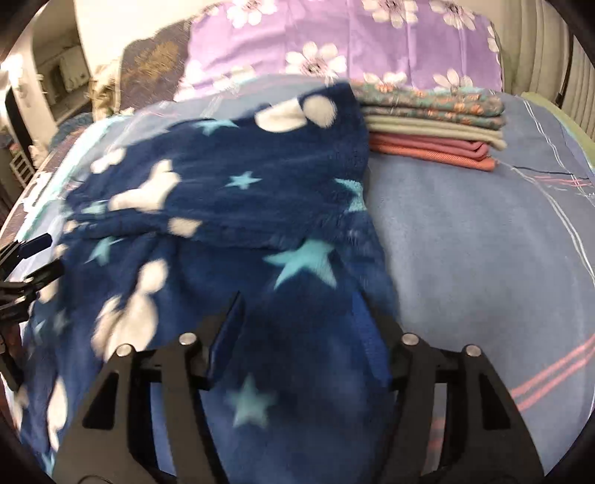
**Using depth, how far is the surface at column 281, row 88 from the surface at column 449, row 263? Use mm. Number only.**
565

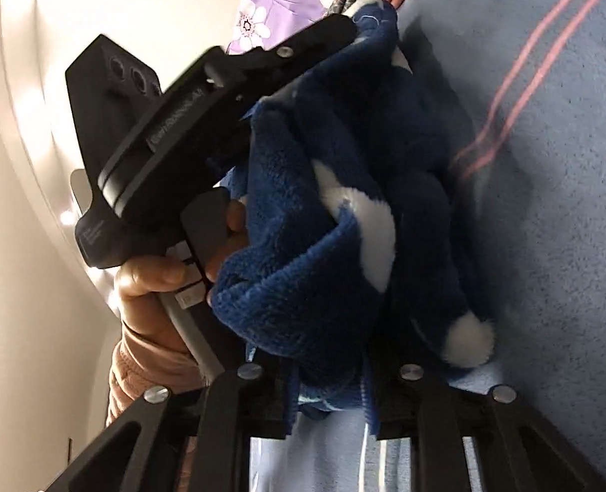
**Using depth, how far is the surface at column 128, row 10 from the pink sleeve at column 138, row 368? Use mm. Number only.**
1694

